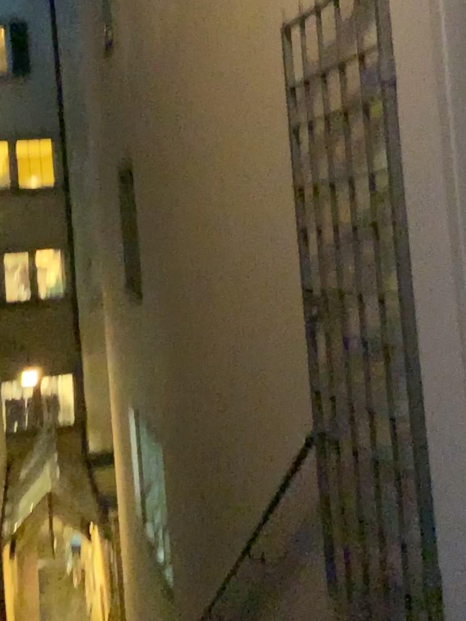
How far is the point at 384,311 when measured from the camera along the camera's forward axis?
10.3 ft

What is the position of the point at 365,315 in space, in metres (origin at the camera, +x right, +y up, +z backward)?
(0.45, -0.02, -3.37)

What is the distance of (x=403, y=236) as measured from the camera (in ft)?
9.54

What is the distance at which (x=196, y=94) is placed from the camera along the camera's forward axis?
4804 mm

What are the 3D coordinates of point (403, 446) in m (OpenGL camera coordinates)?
(0.52, -0.41, -3.11)

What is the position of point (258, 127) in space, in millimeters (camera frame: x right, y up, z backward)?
(115, 837, -4516)

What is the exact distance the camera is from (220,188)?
15.8 ft

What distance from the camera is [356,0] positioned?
122 inches

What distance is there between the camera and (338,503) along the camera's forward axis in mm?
3863

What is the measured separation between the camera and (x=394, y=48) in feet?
9.28

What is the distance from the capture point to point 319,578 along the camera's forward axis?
13.8 feet

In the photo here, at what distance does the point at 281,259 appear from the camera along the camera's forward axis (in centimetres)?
469
